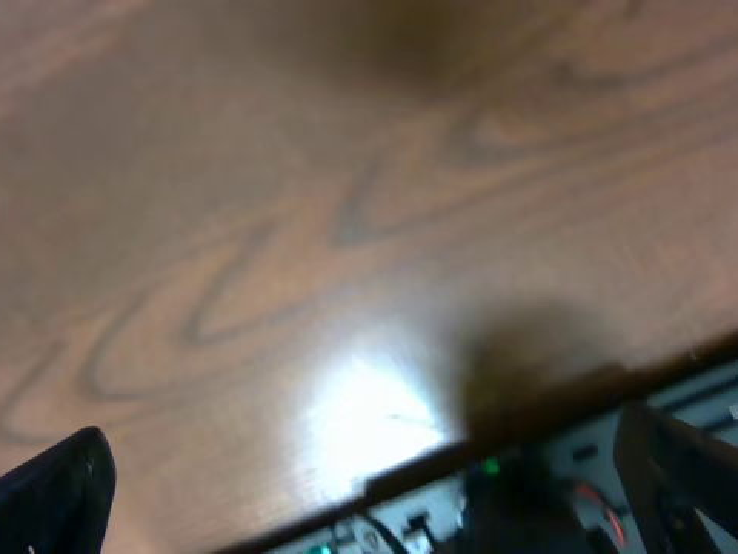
I want to know how far the point at 248,39 is from the camera.

342mm

From the point at 385,454, how far is the point at 248,39?

304mm

Report the depth value at the point at 385,454.

348mm

the camera and the point at 437,330 less than 500mm apart? Reply YES or NO.

YES

camera to the point at 624,442 distance pls

95mm

Please compute the straight-line distance between the point at 437,330 and the point at 624,442.

243mm

If I drew a straight line from the point at 412,99 to the point at 498,314, how long would it be?

152mm

Give me the range from the camera to the point at 412,99.

330mm

